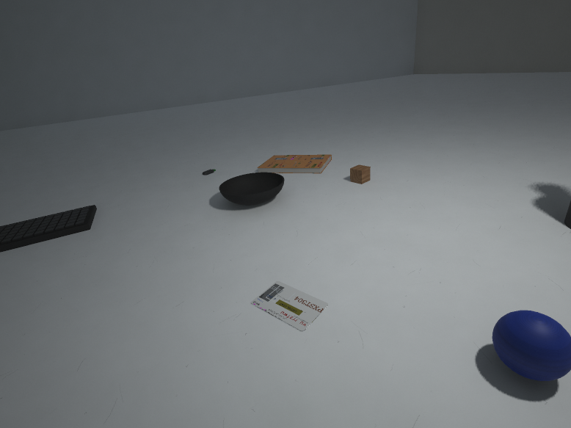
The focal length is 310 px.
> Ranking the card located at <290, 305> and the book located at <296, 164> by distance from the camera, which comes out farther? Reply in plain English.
The book is farther.
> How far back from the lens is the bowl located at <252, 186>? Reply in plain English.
Looks like 76.7 centimetres.
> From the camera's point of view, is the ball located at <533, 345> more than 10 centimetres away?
Yes.
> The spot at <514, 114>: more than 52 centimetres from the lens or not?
Yes.
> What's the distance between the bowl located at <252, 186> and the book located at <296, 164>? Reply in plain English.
The distance is about 18.5 centimetres.
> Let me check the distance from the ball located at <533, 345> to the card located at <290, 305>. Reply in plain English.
My estimate is 23.8 centimetres.
